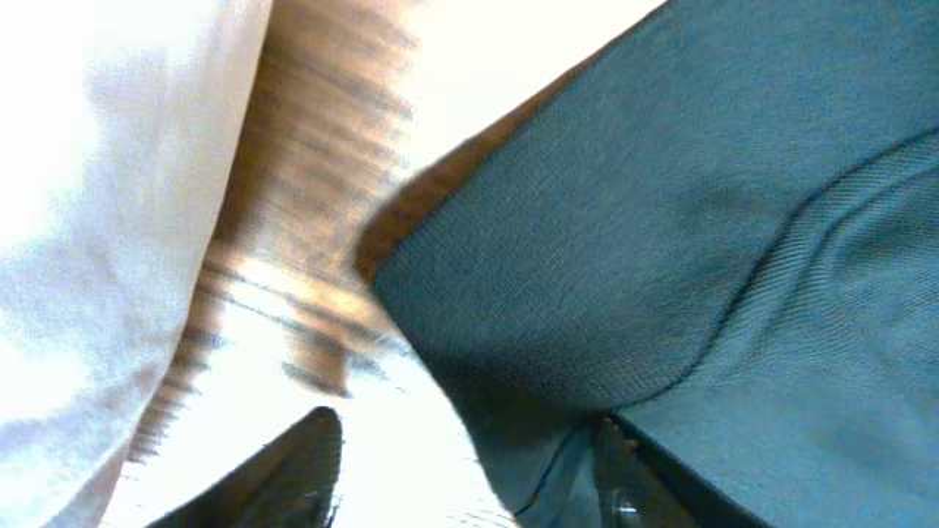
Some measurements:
Counting only the direction the gripper points, the cloth @ [669, 273] is ahead of the jaw tips by 3.0 centimetres.
Aligning the claw with the cloth @ [669, 273] in the gripper frame takes 4.8 centimetres to the right and 2.1 centimetres up.
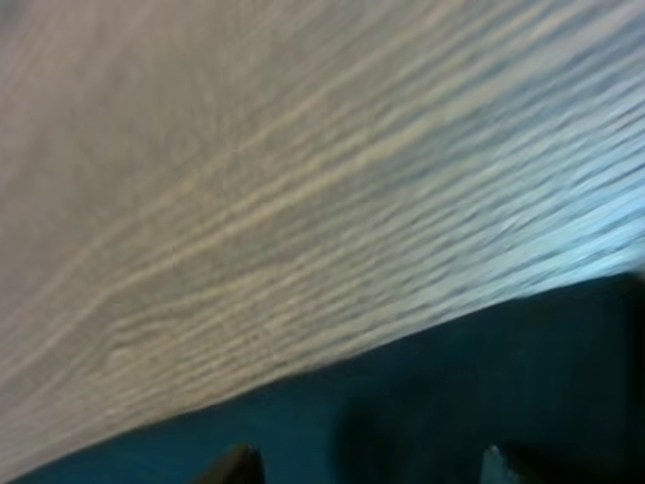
Counting only the direction the gripper points, the dark cloth @ [558, 374] is ahead of the jaw tips by 1.4 centimetres.
Aligning the claw with the dark cloth @ [558, 374] in the gripper frame takes 3.8 centimetres to the right and 1.2 centimetres up.
